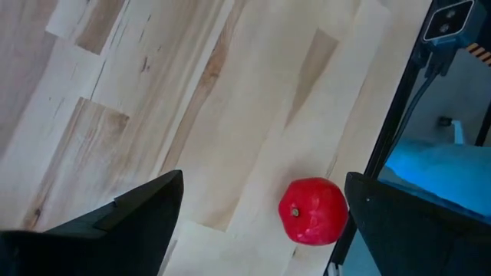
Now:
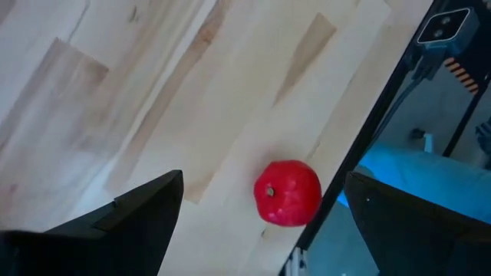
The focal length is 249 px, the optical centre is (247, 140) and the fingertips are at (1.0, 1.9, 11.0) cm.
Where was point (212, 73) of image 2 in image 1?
[224, 103]
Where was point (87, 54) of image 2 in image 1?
[108, 106]
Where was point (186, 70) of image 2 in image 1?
[198, 105]
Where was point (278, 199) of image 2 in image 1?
[303, 219]
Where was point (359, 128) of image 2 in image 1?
[377, 135]
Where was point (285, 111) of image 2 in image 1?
[299, 129]
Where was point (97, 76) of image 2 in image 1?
[118, 125]
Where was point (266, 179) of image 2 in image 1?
[289, 200]
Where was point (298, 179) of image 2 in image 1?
[321, 196]
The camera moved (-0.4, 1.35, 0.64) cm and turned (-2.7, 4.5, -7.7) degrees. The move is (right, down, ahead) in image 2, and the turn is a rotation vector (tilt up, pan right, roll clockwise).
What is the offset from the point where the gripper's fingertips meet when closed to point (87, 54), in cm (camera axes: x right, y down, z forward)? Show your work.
Same point in image 1: (108, 106)
Lens distortion: small, but the parallax is too slight for a reliable depth
Depth ≈ 20.7 cm
Right of the camera ≈ -13.5 cm
Down from the camera ≈ -7.3 cm
Offset = (right, down, depth) - fingertips = (-13.5, -7.3, 20.7) - (1.0, 1.9, 11.0) = (-14.5, -9.2, 9.7) cm
Between the fingers? no
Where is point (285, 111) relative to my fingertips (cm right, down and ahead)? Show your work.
Same point in image 1: (299, 129)
Lens distortion: small
Corrected for the turn = (299, 129) rotated by (2.7, -4.5, 7.7) degrees = (281, 123)
Parallax in y = 123 - 111 = 12 px
Pixels from centre = 123 - 140 = -17 px
Depth = (focal length × move down - pixels from centre × move ahead) / parallax = (249 × 1.35 - (-17) × 0.64) / 12 = (336.15 - (-10.88)) / 12 = 347.03 / 12 = 28.9 cm
Right of the camera = (x - centre x) × depth / focal length = (285 - 247) × 28.9 / 249 = 4.4 cm
Down from the camera = (y - centre y) × depth / focal length = (111 - 140) × 28.9 / 249 = -3.4 cm
Offset = (right, down, depth) - fingertips = (4.4, -3.4, 28.9) - (1.0, 1.9, 11.0) = (3.4, -5.3, 17.9) cm
Between the fingers? no
